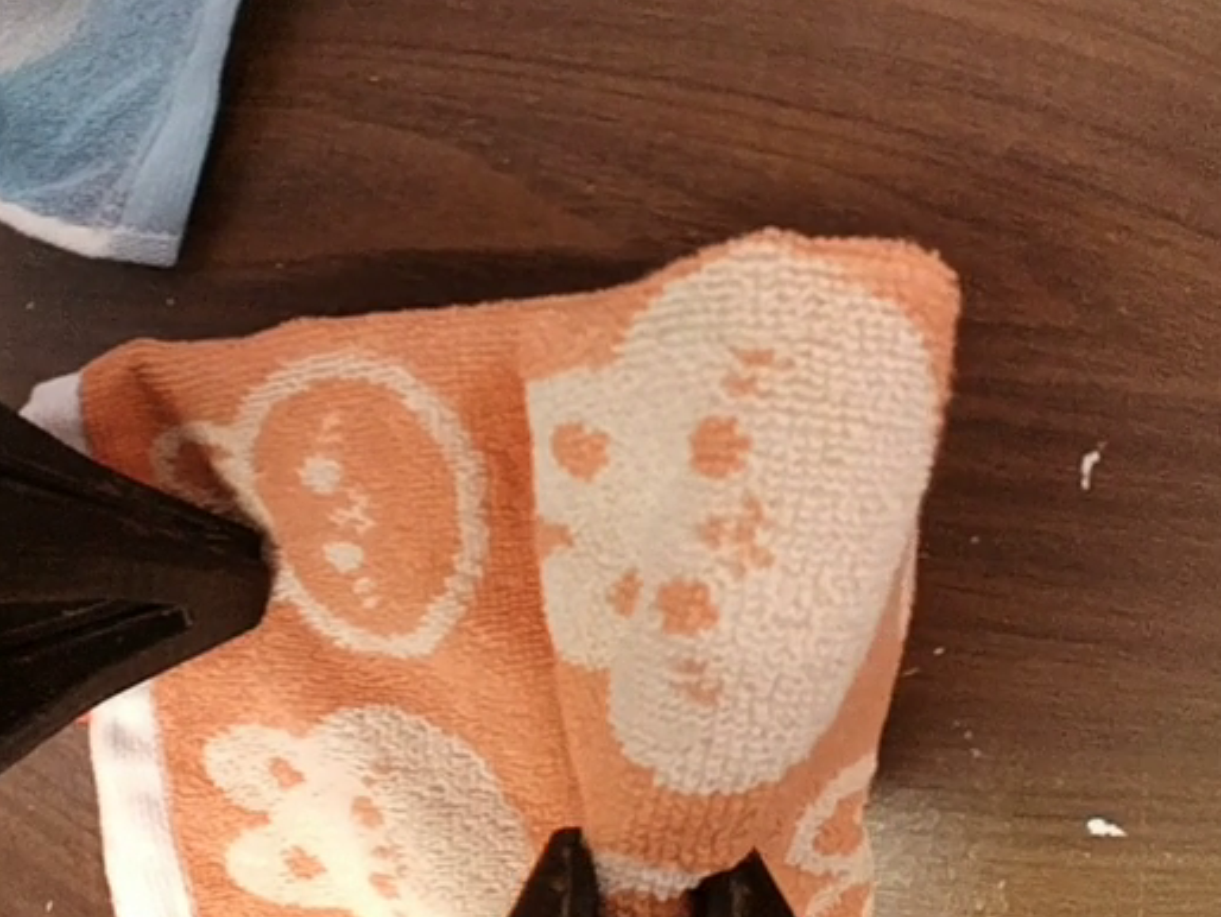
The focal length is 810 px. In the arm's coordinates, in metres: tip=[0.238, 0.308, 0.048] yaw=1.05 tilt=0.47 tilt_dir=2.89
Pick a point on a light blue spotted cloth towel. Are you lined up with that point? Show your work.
Light blue spotted cloth towel: at (72, 53)
Spot straight below the gripper: (649, 861)
Offset right in the image ≈ -0.138 m
Offset up in the image ≈ 0.149 m
Image right, in the arm's axes = (cos(yaw), sin(yaw)) = (cos(1.05), sin(1.05)) = (0.498, 0.867)
Image up, in the arm's axes = (-sin(yaw), cos(yaw)) = (-0.867, 0.498)
Move = offset right * image right + offset up * image up = -0.138 * (0.498, 0.867) + 0.149 * (-0.867, 0.498) = (-0.198, -0.045) m
New position = tip + move = (0.238, 0.308) + (-0.198, -0.045) = (0.040, 0.263) m
Distance to move = sqrt((-0.198)^2 + (-0.045)^2) = 0.203 m
Lined up (within 0.02 m)? 0.203 >= 0.02, so no
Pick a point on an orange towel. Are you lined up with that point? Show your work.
Orange towel: at (595, 535)
Spot straight below the gripper: (649, 861)
Offset right in the image ≈ -0.005 m
Offset up in the image ≈ 0.042 m
Image right, in the arm's axes = (cos(yaw), sin(yaw)) = (cos(1.05), sin(1.05)) = (0.498, 0.867)
Image up, in the arm's axes = (-sin(yaw), cos(yaw)) = (-0.867, 0.498)
Move = offset right * image right + offset up * image up = -0.005 * (0.498, 0.867) + 0.042 * (-0.867, 0.498) = (-0.039, 0.017) m
New position = tip + move = (0.238, 0.308) + (-0.039, 0.017) = (0.199, 0.325) m
Distance to move = sqrt((-0.039)^2 + 0.017^2) = 0.043 m
Lined up (within 0.02 m)? 0.043 >= 0.02, so no
